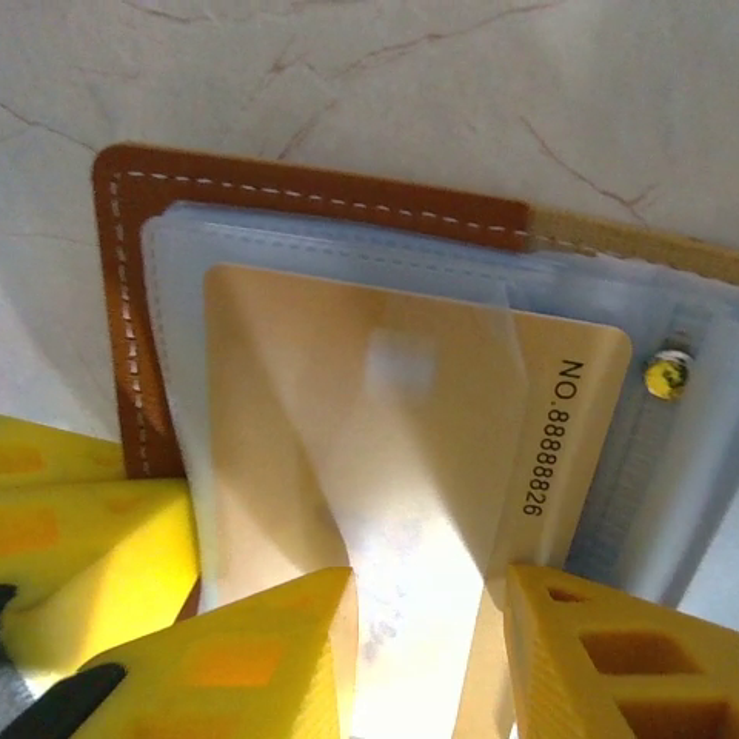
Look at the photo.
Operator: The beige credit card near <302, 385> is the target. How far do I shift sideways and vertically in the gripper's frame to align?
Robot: Left: 1.8 cm, up: 3.4 cm.
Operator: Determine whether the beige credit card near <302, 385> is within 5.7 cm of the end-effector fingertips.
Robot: Yes.
